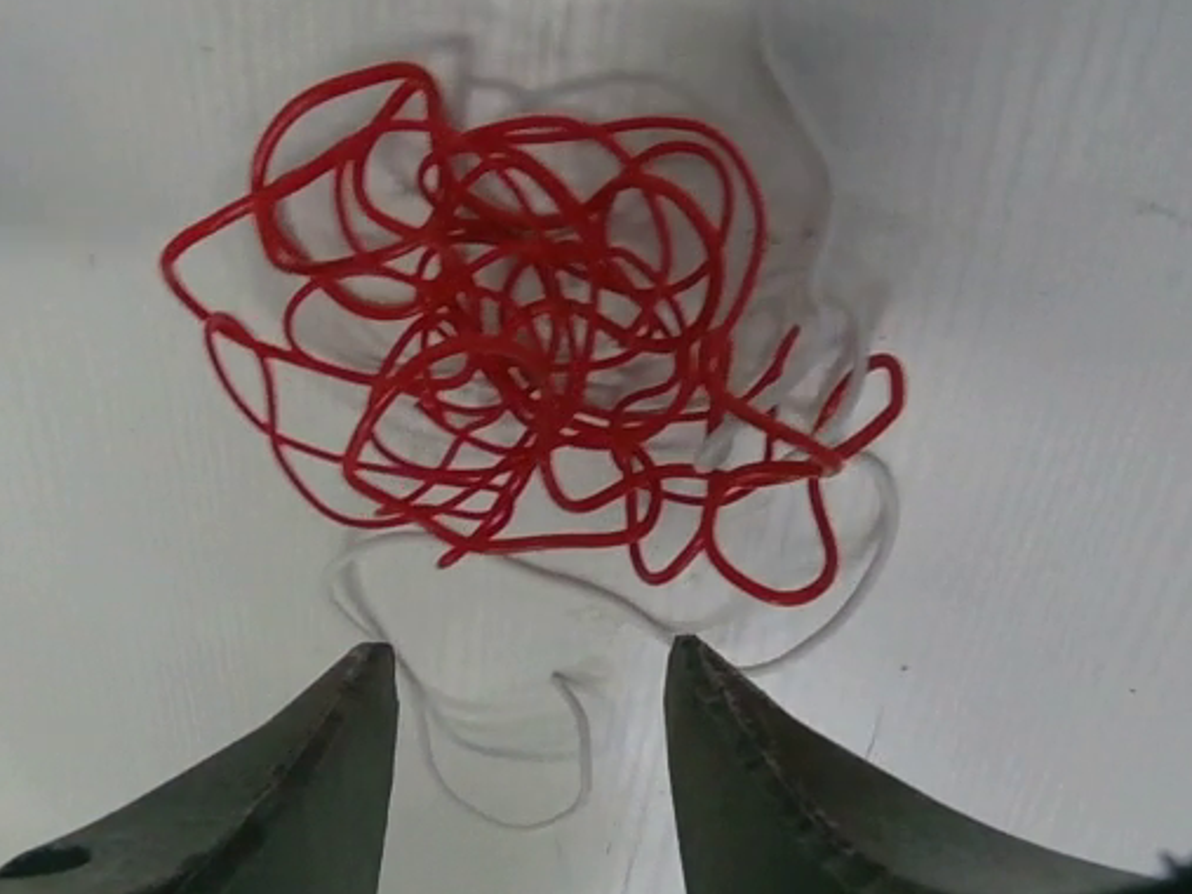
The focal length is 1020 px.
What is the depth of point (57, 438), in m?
0.251
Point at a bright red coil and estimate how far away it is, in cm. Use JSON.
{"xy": [532, 309], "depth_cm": 20.1}
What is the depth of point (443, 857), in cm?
30.0
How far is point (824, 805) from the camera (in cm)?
8.4
